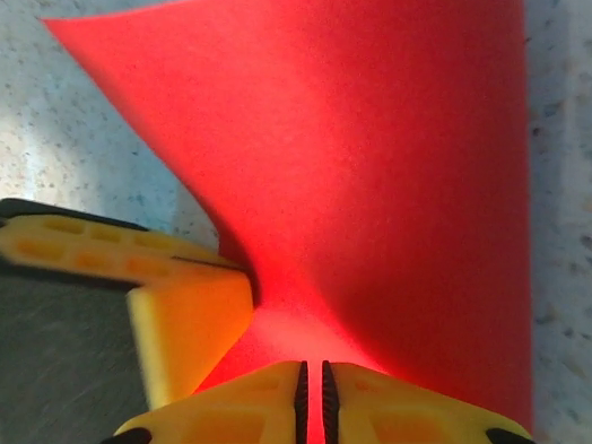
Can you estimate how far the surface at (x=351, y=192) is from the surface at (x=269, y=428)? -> approx. 5.2cm
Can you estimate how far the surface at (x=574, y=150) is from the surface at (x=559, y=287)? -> approx. 2.5cm
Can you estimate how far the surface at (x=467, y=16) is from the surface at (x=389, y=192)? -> approx. 3.6cm
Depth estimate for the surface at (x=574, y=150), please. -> approx. 7.5cm
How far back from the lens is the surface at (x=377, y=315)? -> approx. 10.1cm
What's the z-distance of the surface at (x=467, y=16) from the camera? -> approx. 7.7cm
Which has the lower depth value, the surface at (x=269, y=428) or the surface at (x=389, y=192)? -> the surface at (x=269, y=428)
